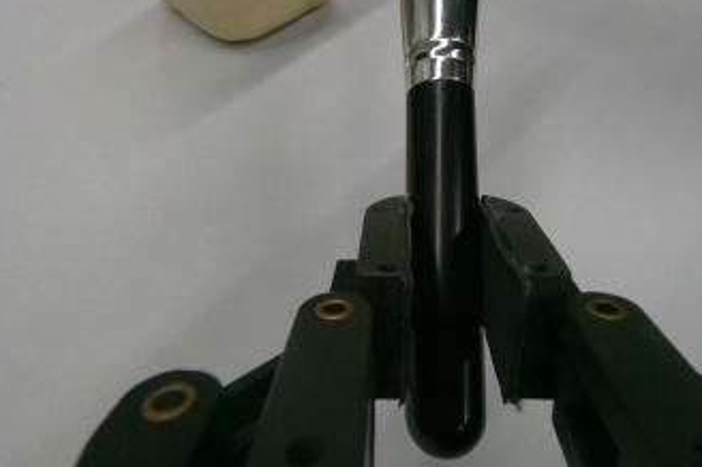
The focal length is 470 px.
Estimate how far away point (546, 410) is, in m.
0.145
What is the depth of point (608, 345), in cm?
6.3
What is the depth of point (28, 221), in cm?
18.1
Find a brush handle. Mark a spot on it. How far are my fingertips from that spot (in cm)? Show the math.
Where the fingertips would meet: pixel (436, 240), depth ≈ 11.4 cm
Brush handle: pixel (441, 275), depth ≈ 8.8 cm
Ahead = object depth − fingertip depth = 8.8 − 11.4 = -2.6 cm
Right of the fingertips ≈ -0.1 cm
Down from the fingertips ≈ 0.5 cm
Distance = √(ahead² + right² + down²) = √((-2.6)² + (-0.1)² + 0.5²) = 2.6 cm
